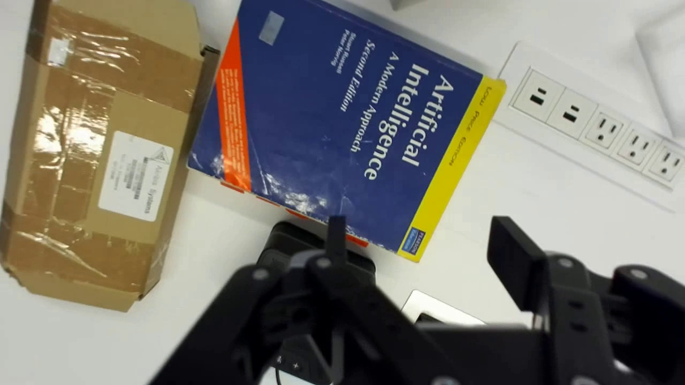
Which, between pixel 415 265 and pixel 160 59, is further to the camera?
pixel 415 265

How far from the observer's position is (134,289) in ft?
1.291

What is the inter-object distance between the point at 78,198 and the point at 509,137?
42.1 cm

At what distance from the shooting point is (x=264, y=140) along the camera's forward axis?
0.363 metres

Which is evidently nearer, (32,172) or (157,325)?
(32,172)

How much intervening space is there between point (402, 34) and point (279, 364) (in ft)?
1.137

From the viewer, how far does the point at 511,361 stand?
3.33 inches

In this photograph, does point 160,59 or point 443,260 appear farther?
point 443,260

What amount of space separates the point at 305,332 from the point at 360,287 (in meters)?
0.030

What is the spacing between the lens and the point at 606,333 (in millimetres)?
86

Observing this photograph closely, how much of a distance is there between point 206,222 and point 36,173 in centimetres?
15.4

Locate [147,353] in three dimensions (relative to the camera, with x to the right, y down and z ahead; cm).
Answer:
(-23.8, 19.2, 47.2)

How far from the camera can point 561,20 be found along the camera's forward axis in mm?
374

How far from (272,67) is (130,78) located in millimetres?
122

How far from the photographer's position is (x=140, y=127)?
35.2cm

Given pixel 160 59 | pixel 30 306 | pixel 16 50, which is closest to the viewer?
pixel 160 59

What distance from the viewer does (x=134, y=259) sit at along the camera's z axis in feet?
1.260

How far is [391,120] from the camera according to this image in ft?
1.174

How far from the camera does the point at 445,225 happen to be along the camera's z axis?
43.0cm

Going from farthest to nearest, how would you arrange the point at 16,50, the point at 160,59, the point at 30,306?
the point at 30,306 > the point at 16,50 > the point at 160,59

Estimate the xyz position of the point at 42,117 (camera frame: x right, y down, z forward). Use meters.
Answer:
(-0.260, -0.066, 0.337)

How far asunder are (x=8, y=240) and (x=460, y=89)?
43.9cm

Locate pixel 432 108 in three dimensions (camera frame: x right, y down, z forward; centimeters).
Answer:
(7.9, -7.8, 35.4)
